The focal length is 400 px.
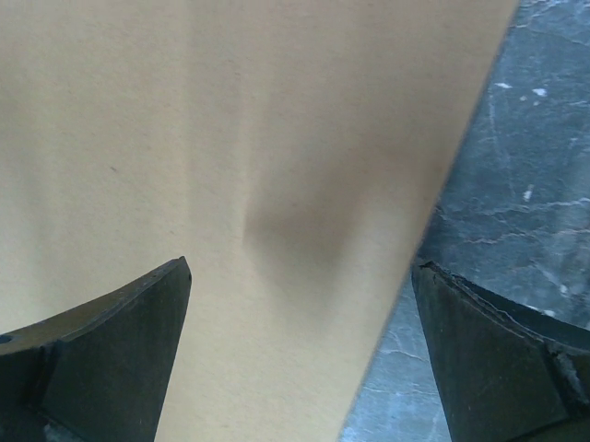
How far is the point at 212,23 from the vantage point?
6.51 inches

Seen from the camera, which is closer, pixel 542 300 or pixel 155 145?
pixel 542 300

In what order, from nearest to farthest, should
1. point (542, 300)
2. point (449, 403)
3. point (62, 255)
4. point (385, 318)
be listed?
point (449, 403) → point (542, 300) → point (385, 318) → point (62, 255)

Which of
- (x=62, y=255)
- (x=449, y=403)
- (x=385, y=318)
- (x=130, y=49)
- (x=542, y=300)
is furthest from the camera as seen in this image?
(x=62, y=255)

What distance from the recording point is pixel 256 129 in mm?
168

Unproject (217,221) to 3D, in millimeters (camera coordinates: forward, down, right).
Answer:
(189, 0, -37)

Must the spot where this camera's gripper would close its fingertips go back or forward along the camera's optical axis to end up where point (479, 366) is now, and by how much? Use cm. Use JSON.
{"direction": "back", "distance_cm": 5.6}

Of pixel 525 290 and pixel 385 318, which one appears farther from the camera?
pixel 385 318

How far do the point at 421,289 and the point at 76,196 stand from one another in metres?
0.19

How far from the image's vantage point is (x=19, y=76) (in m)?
0.23

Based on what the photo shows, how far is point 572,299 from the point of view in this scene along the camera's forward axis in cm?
13.2

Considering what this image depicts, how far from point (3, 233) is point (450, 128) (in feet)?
0.93

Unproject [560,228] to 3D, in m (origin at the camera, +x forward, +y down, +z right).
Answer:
(0.128, 0.003, 0.088)

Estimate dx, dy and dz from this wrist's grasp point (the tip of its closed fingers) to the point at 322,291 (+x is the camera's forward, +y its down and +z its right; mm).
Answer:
(24, 13, 10)

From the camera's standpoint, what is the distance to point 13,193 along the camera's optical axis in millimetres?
253

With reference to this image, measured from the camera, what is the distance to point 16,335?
3.17 inches

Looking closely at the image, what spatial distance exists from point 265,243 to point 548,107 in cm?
11.8

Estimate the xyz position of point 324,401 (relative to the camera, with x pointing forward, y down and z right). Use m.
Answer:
(0.188, 0.085, 0.014)

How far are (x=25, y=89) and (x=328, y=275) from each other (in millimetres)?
199

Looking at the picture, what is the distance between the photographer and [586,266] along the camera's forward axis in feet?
0.42

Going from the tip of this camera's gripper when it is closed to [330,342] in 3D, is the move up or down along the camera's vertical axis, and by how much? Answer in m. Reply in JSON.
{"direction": "down", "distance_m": 0.037}

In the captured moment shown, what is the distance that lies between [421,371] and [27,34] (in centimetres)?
25.8

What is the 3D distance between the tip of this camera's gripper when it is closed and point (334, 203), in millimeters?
31

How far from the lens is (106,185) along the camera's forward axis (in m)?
0.22

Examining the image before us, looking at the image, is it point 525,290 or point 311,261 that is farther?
point 311,261

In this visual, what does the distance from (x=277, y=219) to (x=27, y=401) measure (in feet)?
0.39

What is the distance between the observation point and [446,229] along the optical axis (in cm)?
14.5
